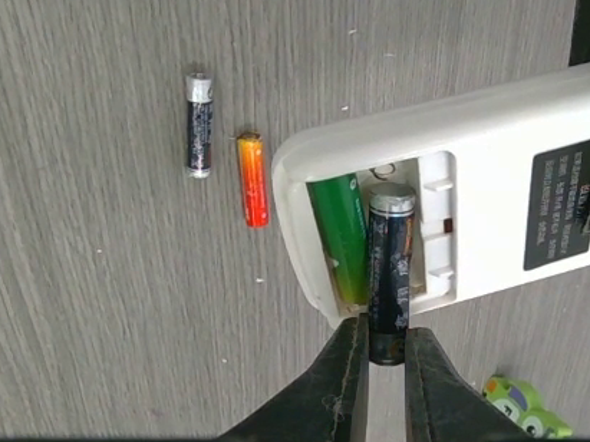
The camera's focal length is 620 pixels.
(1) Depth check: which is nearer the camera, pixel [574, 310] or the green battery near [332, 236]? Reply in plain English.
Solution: That's the green battery near [332, 236].
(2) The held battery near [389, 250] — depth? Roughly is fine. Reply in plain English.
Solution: The held battery near [389, 250] sits about 13 cm away.
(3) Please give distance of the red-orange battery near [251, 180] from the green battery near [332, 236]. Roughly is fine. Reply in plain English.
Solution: Straight line: 16 cm.
